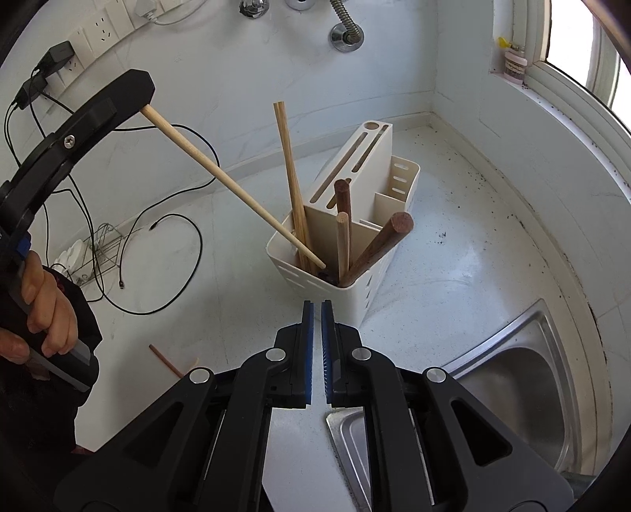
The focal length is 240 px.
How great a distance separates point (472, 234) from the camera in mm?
343

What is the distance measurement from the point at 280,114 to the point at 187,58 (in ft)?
1.019

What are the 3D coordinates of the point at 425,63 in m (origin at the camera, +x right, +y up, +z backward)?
(0.245, 0.405, -0.371)

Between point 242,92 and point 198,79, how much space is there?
88 mm

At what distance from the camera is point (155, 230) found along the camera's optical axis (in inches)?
19.11

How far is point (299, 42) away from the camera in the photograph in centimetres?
30.2

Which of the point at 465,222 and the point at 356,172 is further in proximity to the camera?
the point at 465,222

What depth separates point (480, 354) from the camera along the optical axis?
0.806 ft

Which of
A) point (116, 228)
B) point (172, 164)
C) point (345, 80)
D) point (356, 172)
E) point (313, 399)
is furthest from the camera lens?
point (116, 228)

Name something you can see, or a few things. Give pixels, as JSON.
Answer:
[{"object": "wire rack", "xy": [105, 248]}, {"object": "pale wooden stick", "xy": [233, 185]}, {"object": "cream utensil holder", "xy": [316, 276]}, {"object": "steel sink", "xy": [513, 386]}]

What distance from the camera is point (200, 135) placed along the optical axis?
39.8 centimetres

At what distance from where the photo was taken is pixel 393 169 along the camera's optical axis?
0.306 m

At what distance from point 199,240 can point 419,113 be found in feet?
1.893

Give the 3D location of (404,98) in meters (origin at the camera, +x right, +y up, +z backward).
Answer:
(0.208, 0.342, -0.447)

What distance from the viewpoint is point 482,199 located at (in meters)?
0.374

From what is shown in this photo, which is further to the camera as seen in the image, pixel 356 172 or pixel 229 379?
pixel 356 172

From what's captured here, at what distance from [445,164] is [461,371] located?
0.397 meters

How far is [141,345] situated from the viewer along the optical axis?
13.42 inches
